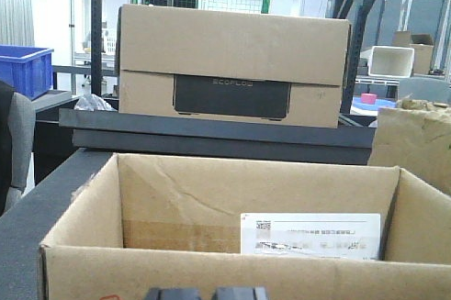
Question: How long would the closed box @ 231,67 be if I held it up to a ruler, in mm? Answer in JSON.
Answer: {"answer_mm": 470}

Question: As seen in the photo, which lies farther from the camera: the creased box @ 439,154 or the closed box @ 231,67? Answer in JSON.
Answer: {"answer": "closed box"}

Question: I need the actual distance from the creased box @ 439,154 to the closed box @ 231,67, not the on-screen one. I need it in mm. Answer in JSON.
Answer: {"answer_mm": 593}

Question: Give me the width of the closed box @ 231,67, please. I need it in mm. Answer in JSON.
Answer: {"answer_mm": 213}

Question: From this vantage point, how far off is the open printed box @ 218,265, in mm? Answer in JSON.
Answer: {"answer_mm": 209}

